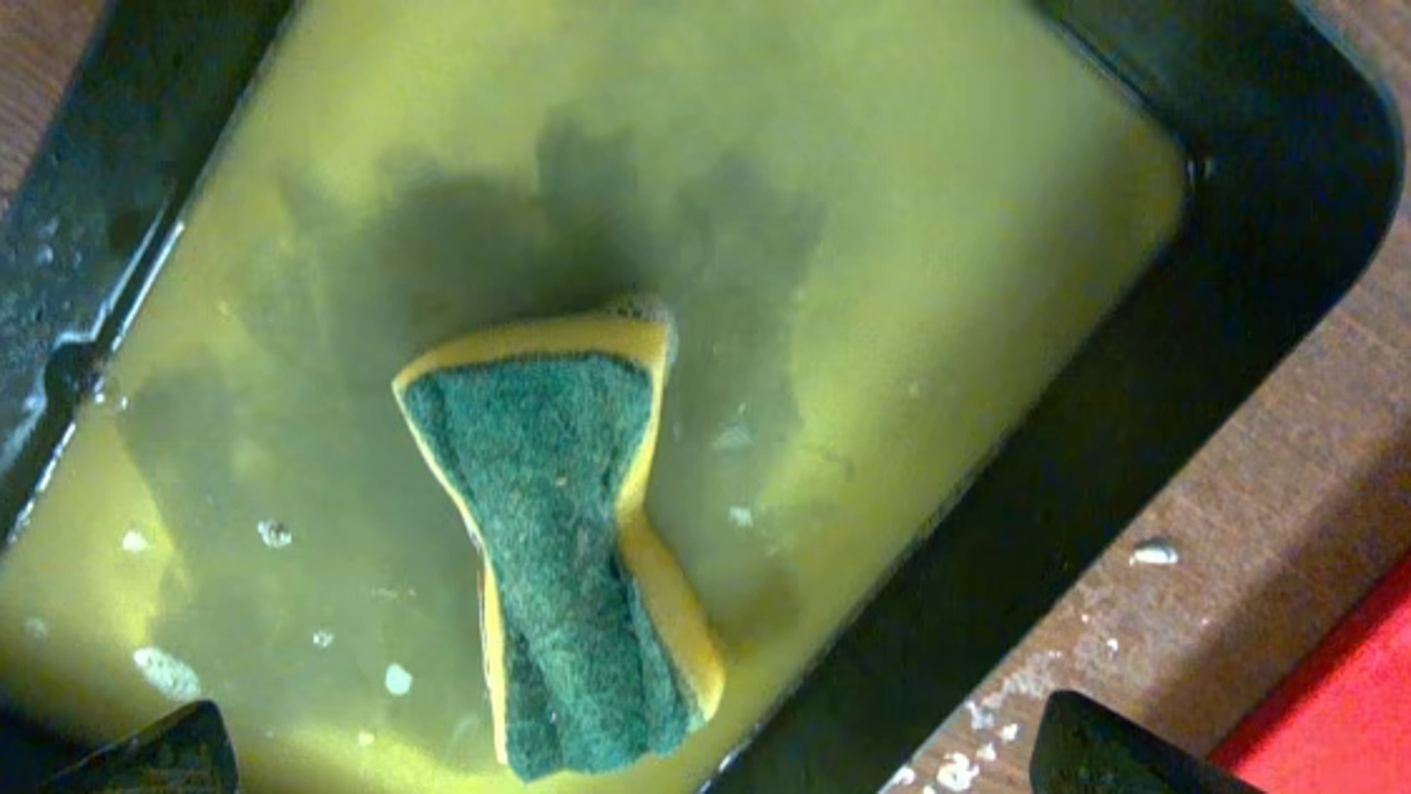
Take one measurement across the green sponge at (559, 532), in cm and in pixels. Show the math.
True span ~ 9.4 cm
Opposite edges: (527, 326), (596, 770)
Span in pixels = sqrt((596 - 527)**2 + (770 - 326)**2) = 449 px
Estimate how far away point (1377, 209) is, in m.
0.136
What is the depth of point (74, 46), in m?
0.154
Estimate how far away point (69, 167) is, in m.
0.127
